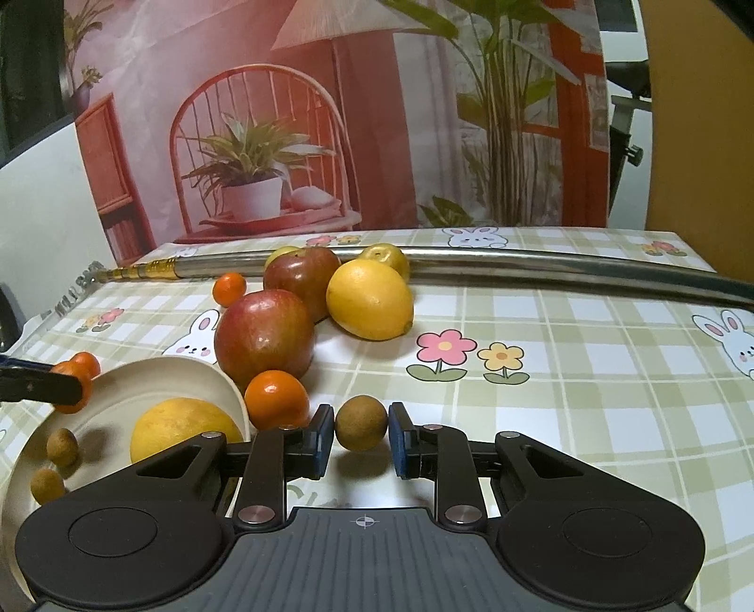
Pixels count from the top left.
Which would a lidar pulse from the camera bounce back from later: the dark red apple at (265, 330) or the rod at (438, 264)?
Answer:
the rod
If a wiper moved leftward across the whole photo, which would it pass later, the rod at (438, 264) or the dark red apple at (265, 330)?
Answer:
the dark red apple
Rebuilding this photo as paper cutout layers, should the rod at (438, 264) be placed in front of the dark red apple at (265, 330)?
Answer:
no
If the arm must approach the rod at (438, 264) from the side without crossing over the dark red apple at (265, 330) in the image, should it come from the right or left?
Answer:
right
